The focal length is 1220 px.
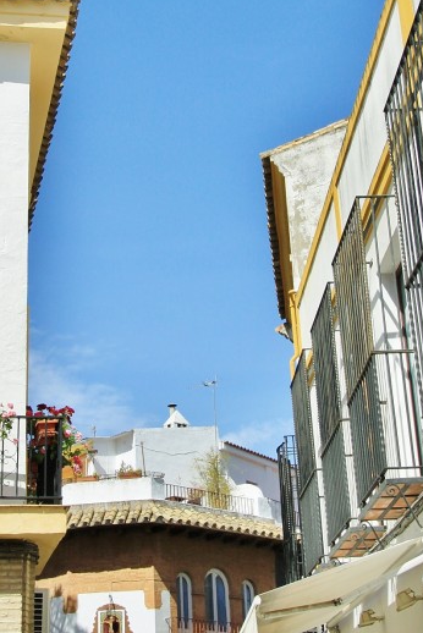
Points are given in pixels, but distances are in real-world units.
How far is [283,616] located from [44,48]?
7.15 m

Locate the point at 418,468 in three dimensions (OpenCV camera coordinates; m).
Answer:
(1.69, 1.24, 10.17)

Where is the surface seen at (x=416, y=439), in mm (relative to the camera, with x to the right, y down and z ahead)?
(1840, 1098, 11161)

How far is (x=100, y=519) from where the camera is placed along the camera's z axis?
3621 cm

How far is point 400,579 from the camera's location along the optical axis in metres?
9.72

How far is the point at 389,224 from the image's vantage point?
37.1ft

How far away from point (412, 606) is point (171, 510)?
85.2 ft

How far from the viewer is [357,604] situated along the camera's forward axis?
10.7 meters

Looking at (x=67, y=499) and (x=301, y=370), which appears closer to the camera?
(x=301, y=370)

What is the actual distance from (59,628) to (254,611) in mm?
26259

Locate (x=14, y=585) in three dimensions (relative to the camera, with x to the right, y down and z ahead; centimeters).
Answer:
(-195, 266, 1219)

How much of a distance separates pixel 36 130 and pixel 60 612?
23204 mm

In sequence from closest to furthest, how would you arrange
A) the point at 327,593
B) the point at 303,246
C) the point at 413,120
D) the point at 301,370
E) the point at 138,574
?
1. the point at 413,120
2. the point at 327,593
3. the point at 301,370
4. the point at 303,246
5. the point at 138,574

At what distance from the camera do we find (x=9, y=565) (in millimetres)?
12246

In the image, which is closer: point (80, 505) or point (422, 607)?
point (422, 607)

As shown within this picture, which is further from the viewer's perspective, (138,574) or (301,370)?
(138,574)

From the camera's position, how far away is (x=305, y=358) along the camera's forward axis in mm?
17540

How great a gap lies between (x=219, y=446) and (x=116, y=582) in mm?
13833

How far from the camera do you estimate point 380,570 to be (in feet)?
33.8

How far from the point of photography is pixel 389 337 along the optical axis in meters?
11.9

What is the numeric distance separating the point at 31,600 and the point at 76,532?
81.3 ft

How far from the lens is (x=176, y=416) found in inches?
2125

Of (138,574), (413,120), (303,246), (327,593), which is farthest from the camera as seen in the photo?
(138,574)
